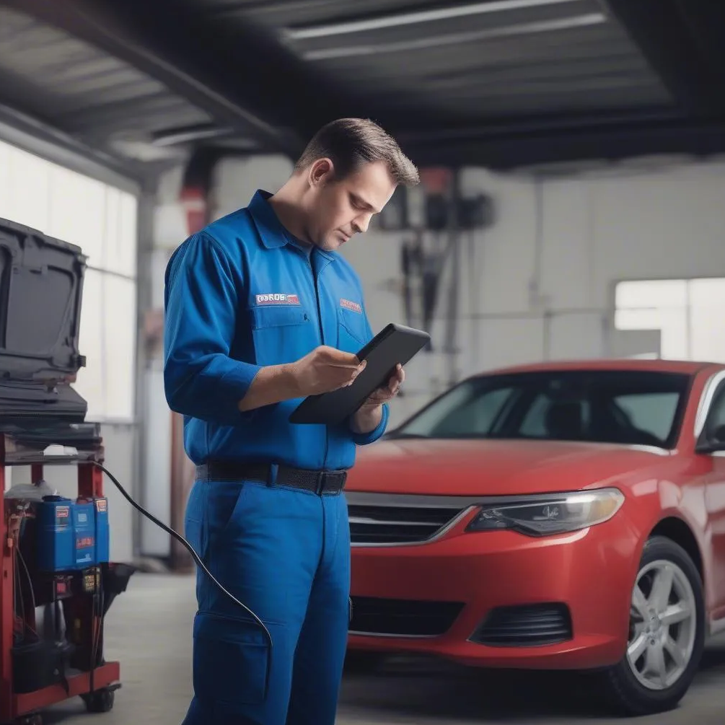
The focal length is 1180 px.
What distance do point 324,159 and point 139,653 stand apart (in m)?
3.96

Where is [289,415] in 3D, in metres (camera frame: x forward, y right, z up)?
(2.18, -0.13, -0.10)

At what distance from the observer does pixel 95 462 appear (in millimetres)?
3813

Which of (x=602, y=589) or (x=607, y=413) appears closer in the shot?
(x=602, y=589)

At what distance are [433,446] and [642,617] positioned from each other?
1.10m

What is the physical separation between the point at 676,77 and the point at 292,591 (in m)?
7.24

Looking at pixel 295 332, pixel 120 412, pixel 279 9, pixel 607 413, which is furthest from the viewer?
pixel 120 412

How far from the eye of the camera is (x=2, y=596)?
3956 mm

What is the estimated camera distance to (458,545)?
13.1ft

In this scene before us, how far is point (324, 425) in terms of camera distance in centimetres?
225

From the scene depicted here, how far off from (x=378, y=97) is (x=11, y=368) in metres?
5.51

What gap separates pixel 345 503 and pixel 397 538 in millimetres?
1852

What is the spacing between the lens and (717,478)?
4.75 m

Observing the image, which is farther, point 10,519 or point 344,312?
point 10,519

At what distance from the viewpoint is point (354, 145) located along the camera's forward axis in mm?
2213

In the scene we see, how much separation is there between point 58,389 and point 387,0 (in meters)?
3.67

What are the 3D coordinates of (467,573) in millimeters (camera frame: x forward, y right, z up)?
(3948, 351, -702)

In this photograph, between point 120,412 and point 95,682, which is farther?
point 120,412

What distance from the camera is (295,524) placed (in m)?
2.14

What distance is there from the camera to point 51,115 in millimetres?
8249

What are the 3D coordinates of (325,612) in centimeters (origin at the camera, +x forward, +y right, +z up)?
(224, -7, -47)

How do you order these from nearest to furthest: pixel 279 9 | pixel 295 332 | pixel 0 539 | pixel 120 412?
pixel 295 332
pixel 0 539
pixel 279 9
pixel 120 412

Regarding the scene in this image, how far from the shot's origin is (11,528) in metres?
4.02
